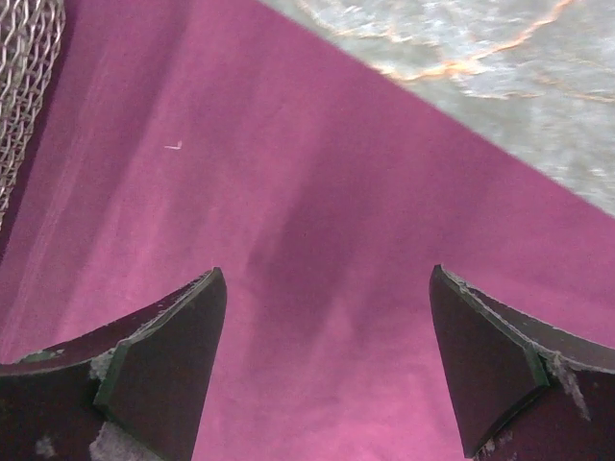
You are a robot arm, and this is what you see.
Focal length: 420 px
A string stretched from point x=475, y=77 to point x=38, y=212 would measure 7.3in.
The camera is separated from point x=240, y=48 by 6.5in.
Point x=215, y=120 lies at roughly 6.6in from the camera.
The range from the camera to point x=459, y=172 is 6.9in.
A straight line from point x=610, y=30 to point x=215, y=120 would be 6.8in long.
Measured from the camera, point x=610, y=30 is 6.7in away.
